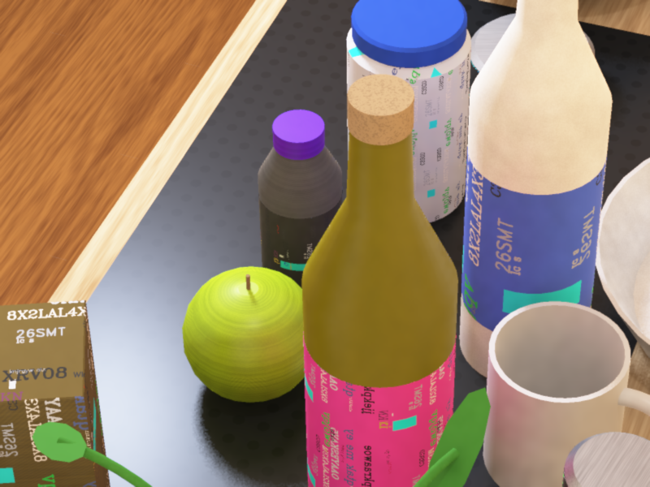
Tell me the distance from the viewpoint to the spot at x=380, y=290.
a. 0.62 metres
b. 0.26 metres
c. 0.96 metres
d. 0.40 metres

c

Tell me how much more distant the bottle at x=296, y=192 is than the spot at x=403, y=111.
a. 0.11 metres
b. 0.18 metres
c. 0.07 metres
d. 0.28 metres

d

Tell me whether the spot at x=430, y=188 is closer to the camera than the spot at x=56, y=21.
a. Yes
b. No

a

Can you tell me which is farther away, the spot at x=18, y=283 or the spot at x=197, y=346?
a. the spot at x=197, y=346
b. the spot at x=18, y=283

b

